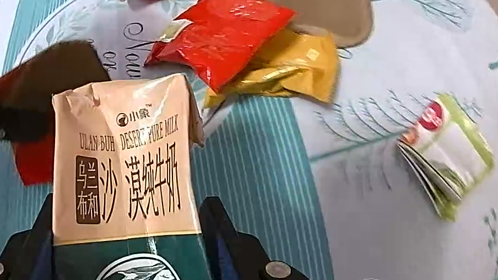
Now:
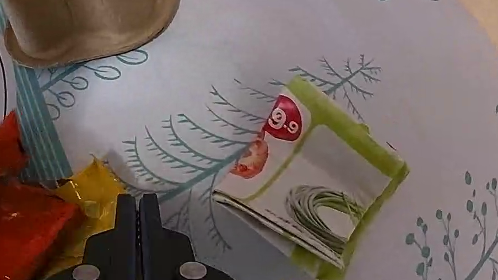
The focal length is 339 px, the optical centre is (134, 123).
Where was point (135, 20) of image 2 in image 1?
[350, 29]
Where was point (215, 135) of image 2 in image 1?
[389, 117]
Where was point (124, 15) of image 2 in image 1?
[345, 23]
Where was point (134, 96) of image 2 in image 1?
[343, 78]
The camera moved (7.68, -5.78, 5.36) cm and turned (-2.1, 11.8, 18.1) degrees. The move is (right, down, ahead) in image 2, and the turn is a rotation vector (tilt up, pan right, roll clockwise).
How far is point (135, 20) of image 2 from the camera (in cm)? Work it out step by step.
Match in image 1: (350, 29)
Lens distortion: too large to triangulate
Estimated depth ≈ 15.5 cm
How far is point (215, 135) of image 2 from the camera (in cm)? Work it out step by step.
Match in image 1: (389, 117)
Lens distortion: too large to triangulate
Estimated depth ≈ 13.6 cm
